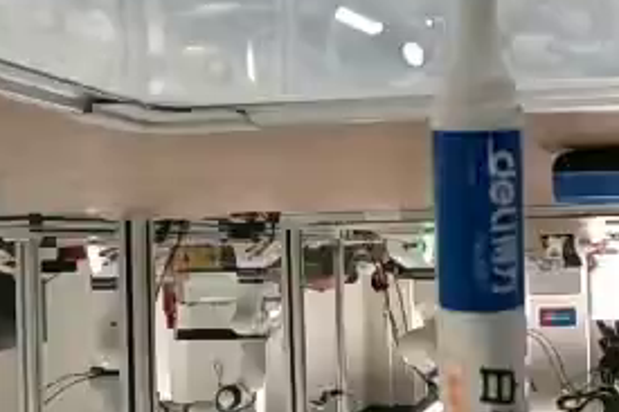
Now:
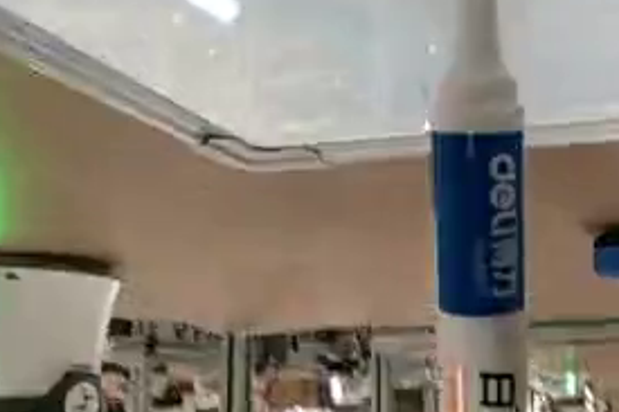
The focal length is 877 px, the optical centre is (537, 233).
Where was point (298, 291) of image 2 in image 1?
[204, 195]
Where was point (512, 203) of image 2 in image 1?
moved
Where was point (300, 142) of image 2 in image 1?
[213, 102]
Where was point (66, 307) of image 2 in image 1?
out of view
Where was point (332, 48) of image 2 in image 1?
[279, 22]
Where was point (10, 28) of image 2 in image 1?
out of view
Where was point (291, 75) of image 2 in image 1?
[214, 47]
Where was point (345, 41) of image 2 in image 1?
[301, 16]
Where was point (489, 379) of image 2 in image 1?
moved
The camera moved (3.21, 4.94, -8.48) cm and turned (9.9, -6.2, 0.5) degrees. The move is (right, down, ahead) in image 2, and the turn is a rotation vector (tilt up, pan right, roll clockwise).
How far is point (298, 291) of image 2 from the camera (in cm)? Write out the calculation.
In image 1: (204, 195)
Lens distortion: small
Corrected for the turn = (204, 195) rotated by (-9.9, 6.2, -0.5) degrees = (307, 348)
Parallax in y = 348 - 291 = 57 px
Pixels from centre = 348 - 233 = 115 px
Depth = (focal length × move down - pixels from centre × move ahead) / parallax = (877 × 4.94 - 115 × (-8.48)) / 57 = (4332.38 - (-975.2)) / 57 = 5307.58 / 57 = 93.1 cm
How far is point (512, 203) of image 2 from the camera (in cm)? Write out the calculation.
In image 1: it moved, so can't triangulate
Estimated depth ≈ 12.6 cm
